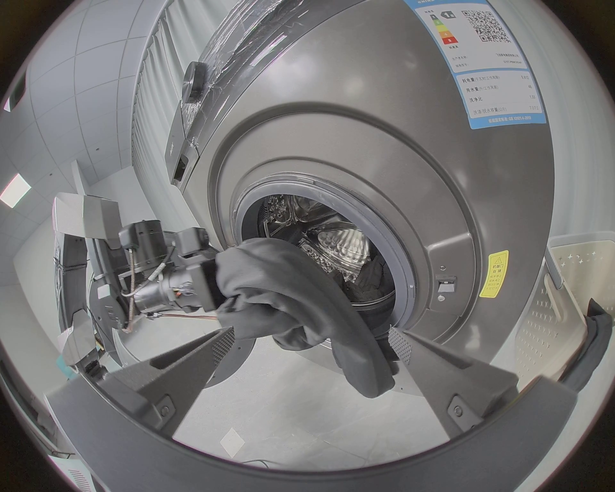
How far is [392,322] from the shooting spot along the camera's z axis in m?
0.206

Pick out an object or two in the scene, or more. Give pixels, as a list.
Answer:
- dark cloth [595,345]

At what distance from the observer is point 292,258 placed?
0.162 m

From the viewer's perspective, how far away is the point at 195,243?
170mm

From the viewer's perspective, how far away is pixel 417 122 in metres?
0.081

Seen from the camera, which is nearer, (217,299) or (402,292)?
(217,299)

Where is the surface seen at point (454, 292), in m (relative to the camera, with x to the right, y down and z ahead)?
(0.151, 0.049, 0.134)

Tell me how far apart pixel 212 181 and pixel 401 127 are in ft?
0.904

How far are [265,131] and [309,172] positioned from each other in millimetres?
65

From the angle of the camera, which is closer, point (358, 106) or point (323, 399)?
point (358, 106)

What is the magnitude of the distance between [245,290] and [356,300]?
32.1cm

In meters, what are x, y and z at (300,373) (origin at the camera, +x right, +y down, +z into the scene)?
(-0.027, 0.492, 0.542)

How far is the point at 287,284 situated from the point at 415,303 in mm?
151

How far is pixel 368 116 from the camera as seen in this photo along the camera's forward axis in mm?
96

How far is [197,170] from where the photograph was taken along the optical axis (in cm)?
24.6

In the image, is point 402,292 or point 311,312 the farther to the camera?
point 402,292

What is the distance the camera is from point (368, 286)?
43.6 centimetres

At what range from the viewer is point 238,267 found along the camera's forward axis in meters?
0.142
